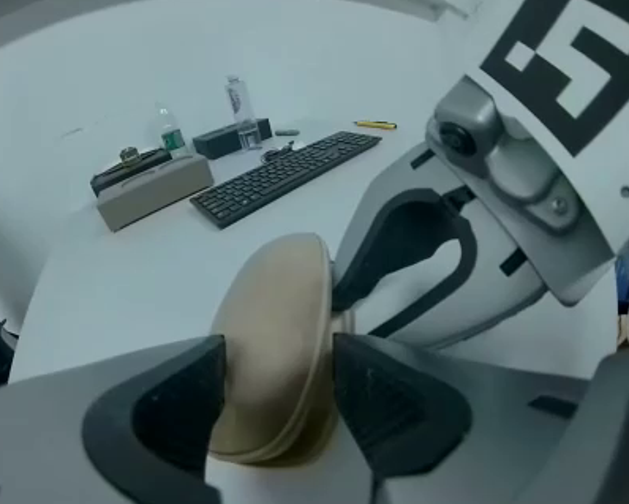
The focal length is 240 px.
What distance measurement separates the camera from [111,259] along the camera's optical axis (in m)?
0.306

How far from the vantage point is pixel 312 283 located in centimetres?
12.2

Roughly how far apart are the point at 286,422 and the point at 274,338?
0.118 feet

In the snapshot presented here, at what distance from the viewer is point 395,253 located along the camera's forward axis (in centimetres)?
15.2

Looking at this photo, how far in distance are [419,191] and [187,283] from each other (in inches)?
10.00

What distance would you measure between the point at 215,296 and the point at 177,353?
17.7 centimetres

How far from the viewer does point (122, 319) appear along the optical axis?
0.215 metres

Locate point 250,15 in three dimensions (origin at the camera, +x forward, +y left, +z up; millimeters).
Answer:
(607, 211, 876)

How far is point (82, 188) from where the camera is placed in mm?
521

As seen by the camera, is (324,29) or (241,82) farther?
(324,29)

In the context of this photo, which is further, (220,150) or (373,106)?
(373,106)

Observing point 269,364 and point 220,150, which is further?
point 220,150

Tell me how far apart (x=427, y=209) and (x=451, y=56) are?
2.803m

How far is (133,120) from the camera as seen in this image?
0.545m

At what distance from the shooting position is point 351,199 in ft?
1.160

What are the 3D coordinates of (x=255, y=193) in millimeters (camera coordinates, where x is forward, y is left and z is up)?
(380, 98, 97)

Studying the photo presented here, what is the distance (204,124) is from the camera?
27.89 inches

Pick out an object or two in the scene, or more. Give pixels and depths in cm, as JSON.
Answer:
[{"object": "case", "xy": [274, 348], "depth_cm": 10.2}]
